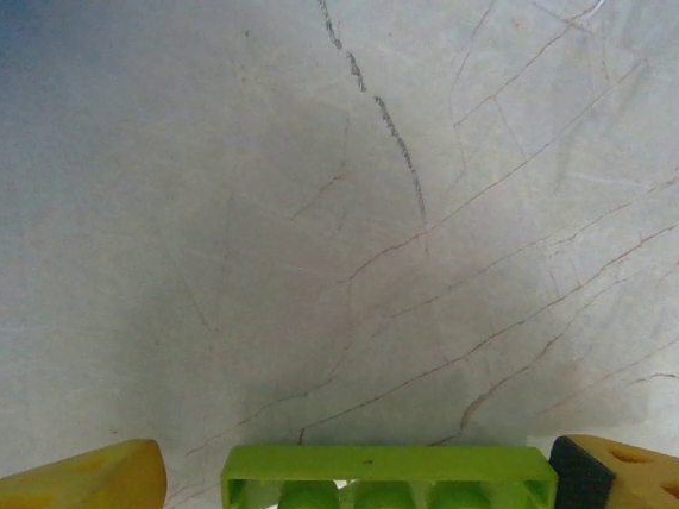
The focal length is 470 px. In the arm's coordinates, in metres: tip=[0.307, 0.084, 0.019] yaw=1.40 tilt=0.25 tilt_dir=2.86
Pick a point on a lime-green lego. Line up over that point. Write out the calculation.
Lime-green lego: at (370, 508)
Going straight down, the gripper lands at: (357, 463)
Offset right in the picture ≈ 0.003 m
Offset up in the picture ≈ -0.009 m
Picture right, in the arm's axes = (cos(yaw), sin(yaw)) = (cos(1.40), sin(1.40)) = (0.170, 0.985)
Picture up, in the arm's axes = (-sin(yaw), cos(yaw)) = (-0.985, 0.170)
Move = offset right · picture right + offset up · picture up = 0.003 · (0.170, 0.985) + (-0.009) · (-0.985, 0.170) = (0.009, 0.001) m
Target = tip + move = (0.307, 0.084) + (0.009, 0.001) = (0.316, 0.085) m
Distance to move = √(0.009² + 0.001²) = 0.009 m
Lined up to begin with (within 0.02 m)? 0.009 < 0.02, so yes
